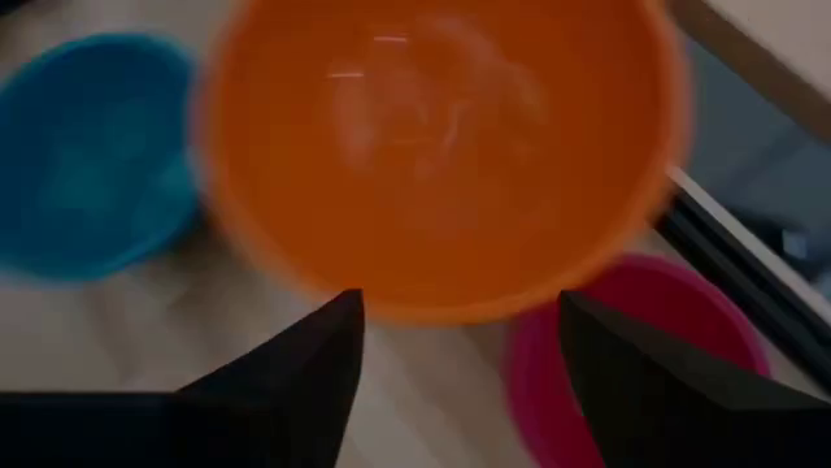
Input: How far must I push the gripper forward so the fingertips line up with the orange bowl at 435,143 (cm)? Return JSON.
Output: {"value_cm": 16.4}
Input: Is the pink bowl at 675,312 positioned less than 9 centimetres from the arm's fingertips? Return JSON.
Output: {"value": false}
